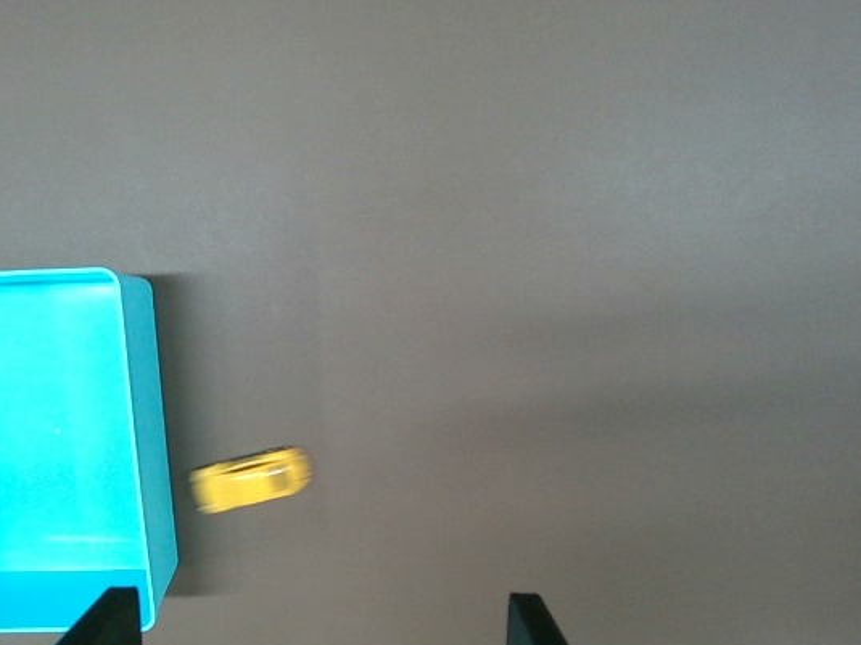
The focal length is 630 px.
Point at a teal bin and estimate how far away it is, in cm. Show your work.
Location: (7, 393)
Endpoints: (4, 272), (16, 631)
Size in the image = sqrt((16 - 4)^2 + (631 - 272)^2) = 359 px
Real size ≈ 33.7 cm
Depth = focal length * real size / size in the image = 630 * 33.7 / 359 = 59.1 cm
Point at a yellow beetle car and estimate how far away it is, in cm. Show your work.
Location: (253, 478)
Endpoints: (193, 494), (309, 465)
Size in the image = sqrt((309 - 193)^2 + (494 - 465)^2) = 120 px
Real size ≈ 11.9 cm
Depth = focal length * real size / size in the image = 630 * 11.9 / 120 = 62.5 cm
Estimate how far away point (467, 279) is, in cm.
59.1
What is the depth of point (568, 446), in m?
0.622
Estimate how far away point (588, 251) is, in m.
0.584
